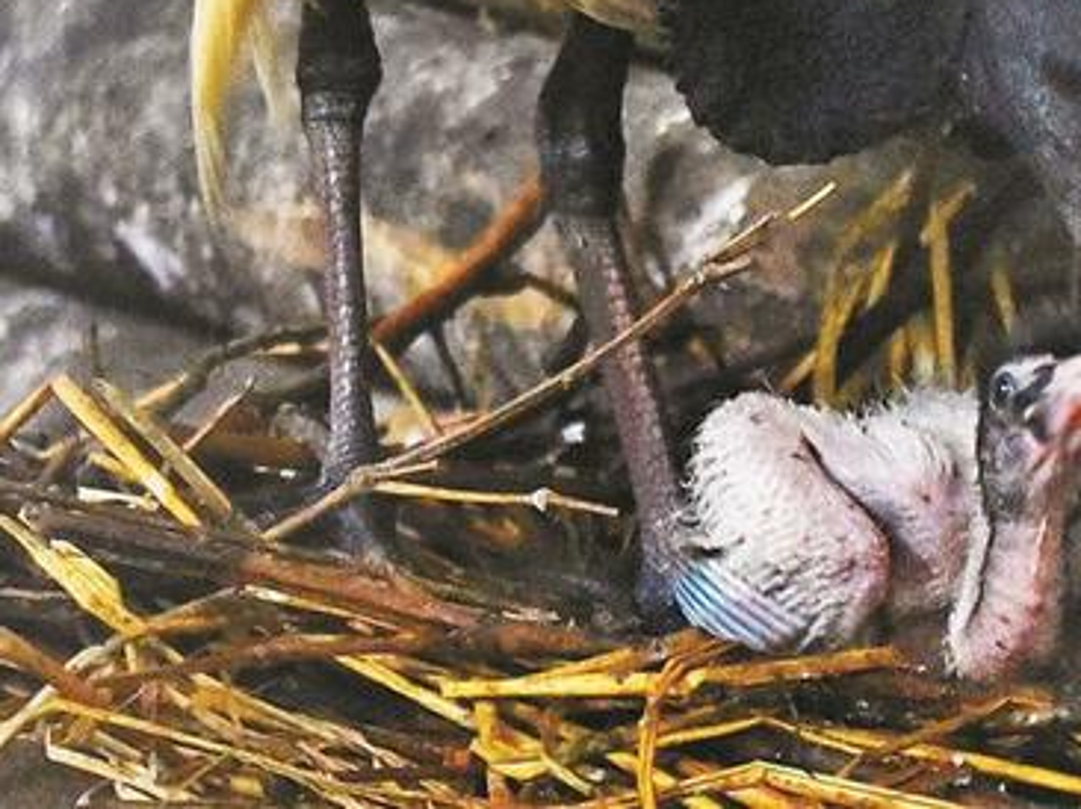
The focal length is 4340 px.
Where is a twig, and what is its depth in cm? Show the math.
Position in the image: (550, 388)
Opposite edges: (267, 535), (828, 193)
Apparent span = √((828 - 267)² + (535 - 193)²) = 657 px
True span ≈ 15.5 cm
Depth = focal length · true span / apparent span = 4340 · 15.5 / 657 = 102.4 cm
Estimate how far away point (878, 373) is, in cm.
106.5
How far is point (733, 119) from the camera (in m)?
1.077
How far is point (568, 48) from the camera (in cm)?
114.9
